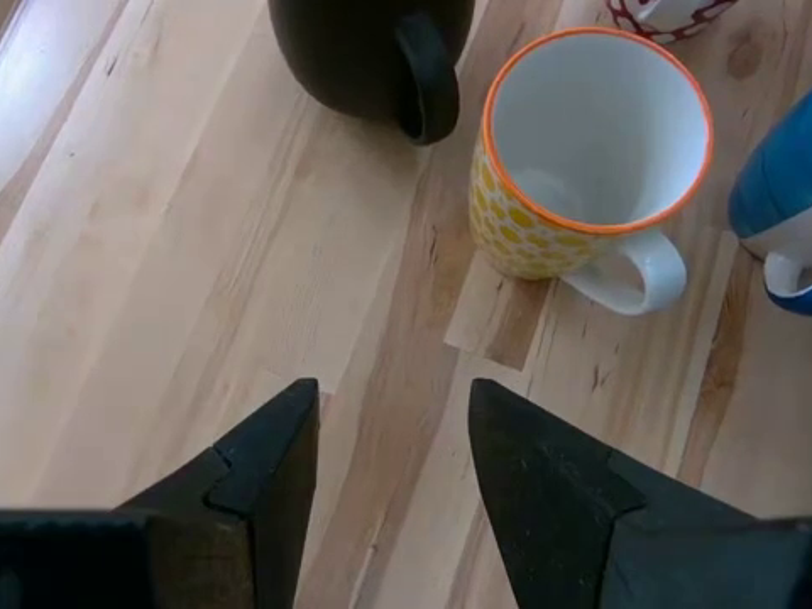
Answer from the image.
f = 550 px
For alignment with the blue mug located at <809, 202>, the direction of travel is right.
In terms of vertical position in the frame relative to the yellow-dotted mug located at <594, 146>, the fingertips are further down.
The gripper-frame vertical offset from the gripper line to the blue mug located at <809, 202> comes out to 0.020 m up.
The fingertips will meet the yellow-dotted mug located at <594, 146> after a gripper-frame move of 0.106 m to the right, 0.040 m up and 0.178 m forward.
